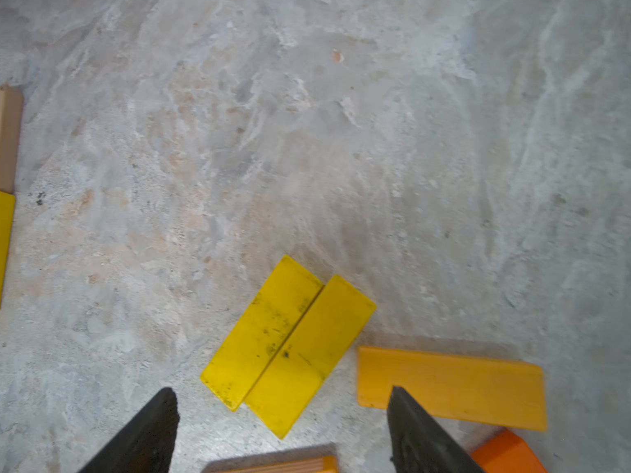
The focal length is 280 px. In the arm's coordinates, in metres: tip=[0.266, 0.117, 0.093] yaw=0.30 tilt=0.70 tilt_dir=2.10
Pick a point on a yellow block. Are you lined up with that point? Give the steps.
Yellow block: pixel (277, 308)
Where the gripper would land if lowered vertically: (301, 360)
Gap right in the image ≈ -0.014 m
Gap up in the image ≈ 0.028 m
Image right, in the arm's axes = (cos(yaw), sin(yaw)) = (cos(0.30), sin(0.30)) = (0.955, 0.296)
Image up, in the arm's axes = (-sin(yaw), cos(yaw)) = (-0.296, 0.955)
Move = gap right × image right + gap up × image up = -0.014 × (0.955, 0.296) + 0.028 × (-0.296, 0.955) = (-0.022, 0.023) m
Goal = tip + move = (0.266, 0.117) + (-0.022, 0.023) = (0.244, 0.140) m
Length of the move = √((-0.022)² + 0.023²) = 0.032 m
Lined up (within 0.02 m)? 0.032 ≥ 0.02, so no
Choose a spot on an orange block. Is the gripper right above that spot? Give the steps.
Orange block: pixel (504, 455)
Where the gripper would land if lowered vertically: (301, 360)
Gap right in the image ≈ 0.106 m
Gap up in the image ≈ -0.041 m
Image right, in the arm's axes = (cos(yaw), sin(yaw)) = (cos(0.30), sin(0.30)) = (0.955, 0.296)
Image up, in the arm's axes = (-sin(yaw), cos(yaw)) = (-0.296, 0.955)
Move = gap right × image right + gap up × image up = 0.106 × (0.955, 0.296) + (-0.041) × (-0.296, 0.955) = (0.113, -0.008) m
Goal = tip + move = (0.266, 0.117) + (0.113, -0.008) = (0.379, 0.109) m
Length of the move = √(0.113² + (-0.008)²) = 0.113 m
Lined up (within 0.02 m)? 0.113 ≥ 0.02, so no
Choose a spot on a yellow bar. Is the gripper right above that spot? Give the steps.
Yellow bar: pixel (463, 388)
Where the gripper would land if lowered vertically: (301, 360)
Gap right in the image ≈ 0.085 m
Gap up in the image ≈ -0.010 m
Image right, in the arm's axes = (cos(yaw), sin(yaw)) = (cos(0.30), sin(0.30)) = (0.955, 0.296)
Image up, in the arm's axes = (-sin(yaw), cos(yaw)) = (-0.296, 0.955)
Move = gap right × image right + gap up × image up = 0.085 × (0.955, 0.296) + (-0.010) × (-0.296, 0.955) = (0.084, 0.016) m
Goal = tip + move = (0.266, 0.117) + (0.084, 0.016) = (0.350, 0.133) m
Length of the move = √(0.084² + 0.016²) = 0.086 m
Lined up (within 0.02 m)? 0.086 ≥ 0.02, so no
